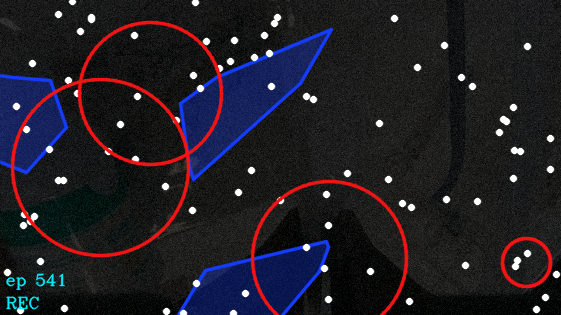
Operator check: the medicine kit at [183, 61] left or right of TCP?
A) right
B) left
B
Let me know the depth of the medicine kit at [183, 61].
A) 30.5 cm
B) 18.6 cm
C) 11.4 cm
B
